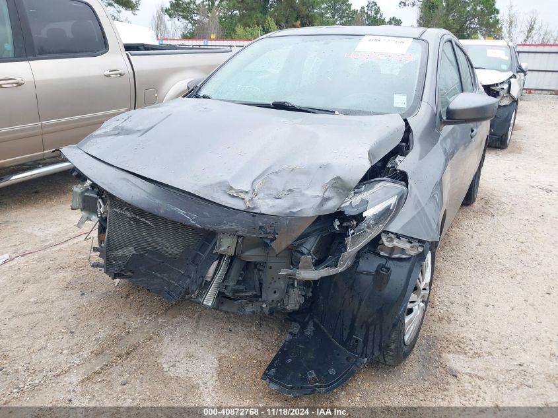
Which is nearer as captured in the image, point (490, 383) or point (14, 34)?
point (490, 383)

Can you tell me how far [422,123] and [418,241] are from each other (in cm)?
84

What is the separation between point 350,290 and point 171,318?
122 centimetres

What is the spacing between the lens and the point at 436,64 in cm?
315

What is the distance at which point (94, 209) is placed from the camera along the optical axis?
2721mm

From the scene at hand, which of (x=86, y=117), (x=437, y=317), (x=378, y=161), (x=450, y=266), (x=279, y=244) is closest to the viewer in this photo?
(x=279, y=244)

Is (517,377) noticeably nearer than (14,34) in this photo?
Yes

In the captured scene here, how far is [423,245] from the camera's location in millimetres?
2291

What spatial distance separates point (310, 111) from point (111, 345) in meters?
1.81

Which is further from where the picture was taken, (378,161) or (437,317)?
(437,317)

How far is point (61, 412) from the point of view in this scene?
2172 mm

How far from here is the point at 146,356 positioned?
8.42ft

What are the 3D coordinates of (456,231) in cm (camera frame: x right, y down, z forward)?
(170, 22, 445)

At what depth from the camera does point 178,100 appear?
10.6ft

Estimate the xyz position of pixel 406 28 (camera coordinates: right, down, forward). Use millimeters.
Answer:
(1005, -1426, 3658)

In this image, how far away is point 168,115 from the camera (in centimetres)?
276

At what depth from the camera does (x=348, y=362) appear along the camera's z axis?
2307mm

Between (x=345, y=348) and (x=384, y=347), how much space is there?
19 cm

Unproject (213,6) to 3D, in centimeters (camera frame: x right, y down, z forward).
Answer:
(-519, -1611, 3688)

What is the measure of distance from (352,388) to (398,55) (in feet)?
7.13

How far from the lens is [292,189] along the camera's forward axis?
205 cm

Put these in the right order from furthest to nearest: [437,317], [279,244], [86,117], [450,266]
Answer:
[86,117], [450,266], [437,317], [279,244]

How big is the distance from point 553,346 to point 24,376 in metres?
2.99
